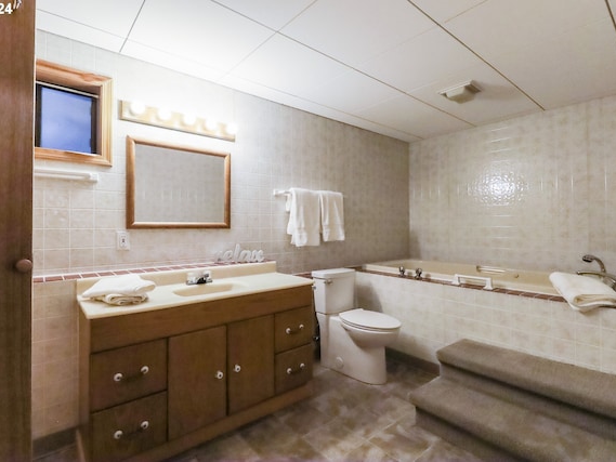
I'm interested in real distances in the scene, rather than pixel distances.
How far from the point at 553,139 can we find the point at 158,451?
375 cm

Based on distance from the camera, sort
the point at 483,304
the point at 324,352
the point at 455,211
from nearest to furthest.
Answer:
the point at 483,304, the point at 324,352, the point at 455,211

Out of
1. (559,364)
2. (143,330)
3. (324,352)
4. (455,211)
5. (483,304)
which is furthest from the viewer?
(455,211)

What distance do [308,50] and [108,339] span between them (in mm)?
1855

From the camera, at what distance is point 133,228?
1953mm

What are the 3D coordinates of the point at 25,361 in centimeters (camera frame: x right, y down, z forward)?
(-90, 42, 99)

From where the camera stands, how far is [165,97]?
6.87 ft

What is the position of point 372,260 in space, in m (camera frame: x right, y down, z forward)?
(0.72, 0.32, 3.44)

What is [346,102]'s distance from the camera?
2650mm

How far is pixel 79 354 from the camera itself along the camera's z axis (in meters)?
1.63

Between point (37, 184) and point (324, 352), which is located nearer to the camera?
point (37, 184)

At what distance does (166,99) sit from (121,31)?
45 cm

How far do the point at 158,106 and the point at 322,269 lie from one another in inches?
73.1

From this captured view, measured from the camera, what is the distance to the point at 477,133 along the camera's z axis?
3.30 meters

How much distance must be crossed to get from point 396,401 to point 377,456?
1.78 feet

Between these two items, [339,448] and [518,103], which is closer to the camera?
[339,448]

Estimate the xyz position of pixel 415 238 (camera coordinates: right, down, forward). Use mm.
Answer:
(1338, 94, 3874)

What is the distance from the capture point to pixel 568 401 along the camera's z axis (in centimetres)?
153

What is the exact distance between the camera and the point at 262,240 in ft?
8.44

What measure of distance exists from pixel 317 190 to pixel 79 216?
1.78 metres

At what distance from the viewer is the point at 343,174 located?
3.17m

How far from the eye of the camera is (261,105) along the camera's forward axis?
2559 millimetres

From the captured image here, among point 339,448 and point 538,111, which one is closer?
point 339,448
